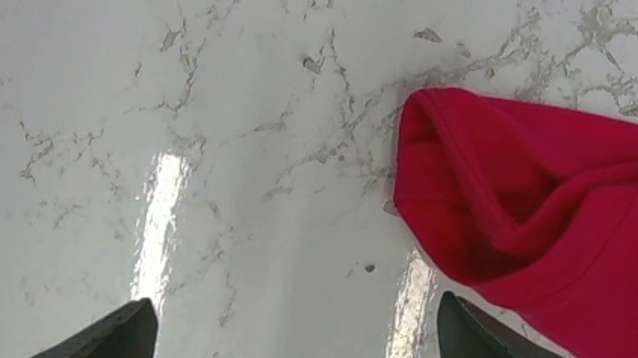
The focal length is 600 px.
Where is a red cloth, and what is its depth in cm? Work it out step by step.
Location: (626, 236)
Edge pixels: (566, 346), (621, 123)
Size in pixels = √((621 - 566)² + (346 - 123)²) = 230 px
True size ≈ 12.2 cm
Depth = focal length × true size / size in pixels = 600 × 12.2 / 230 = 31.8 cm
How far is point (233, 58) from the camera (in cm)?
29.9
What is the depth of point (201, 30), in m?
0.297
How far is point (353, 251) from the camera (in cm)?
31.6
